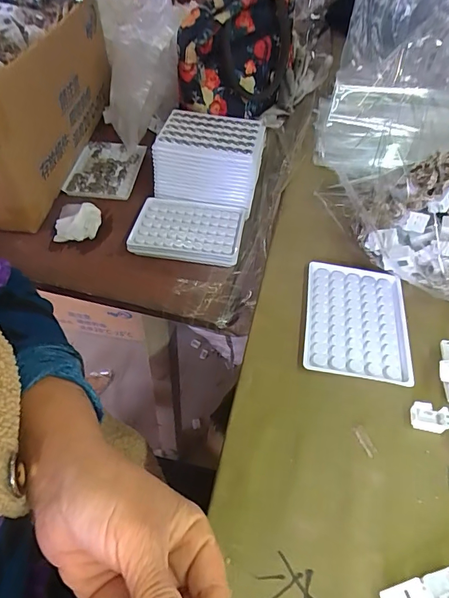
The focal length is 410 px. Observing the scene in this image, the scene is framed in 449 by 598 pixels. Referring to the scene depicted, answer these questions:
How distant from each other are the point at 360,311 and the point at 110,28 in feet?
2.39

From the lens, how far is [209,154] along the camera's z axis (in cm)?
48.8

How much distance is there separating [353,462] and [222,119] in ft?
1.40

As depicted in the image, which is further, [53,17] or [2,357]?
[53,17]

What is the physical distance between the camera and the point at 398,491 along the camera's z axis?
0.30m

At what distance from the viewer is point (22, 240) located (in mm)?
494

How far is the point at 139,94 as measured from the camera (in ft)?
1.90

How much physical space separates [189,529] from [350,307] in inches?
9.83

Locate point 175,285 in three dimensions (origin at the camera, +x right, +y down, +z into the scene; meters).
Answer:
(-0.055, -0.016, 0.464)

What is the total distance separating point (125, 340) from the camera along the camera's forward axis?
47.59 inches

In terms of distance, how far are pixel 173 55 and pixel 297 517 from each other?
54.6 cm

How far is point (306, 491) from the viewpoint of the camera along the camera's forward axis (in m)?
0.29

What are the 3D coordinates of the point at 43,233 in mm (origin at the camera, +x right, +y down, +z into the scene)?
(-220, -81, 502)

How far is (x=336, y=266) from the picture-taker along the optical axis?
16.70 inches

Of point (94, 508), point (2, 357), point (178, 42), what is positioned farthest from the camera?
point (178, 42)

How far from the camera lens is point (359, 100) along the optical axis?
620 mm

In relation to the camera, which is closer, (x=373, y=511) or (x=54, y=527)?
(x=54, y=527)

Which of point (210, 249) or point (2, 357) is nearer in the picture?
point (2, 357)

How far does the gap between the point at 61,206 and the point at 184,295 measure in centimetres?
21.4

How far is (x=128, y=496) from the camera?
216 millimetres

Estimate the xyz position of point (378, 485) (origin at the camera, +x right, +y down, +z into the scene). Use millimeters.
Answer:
(112, 135, 298)

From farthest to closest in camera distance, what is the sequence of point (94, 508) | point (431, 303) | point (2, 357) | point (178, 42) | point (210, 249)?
point (178, 42)
point (210, 249)
point (431, 303)
point (2, 357)
point (94, 508)

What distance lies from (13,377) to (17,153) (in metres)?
0.29
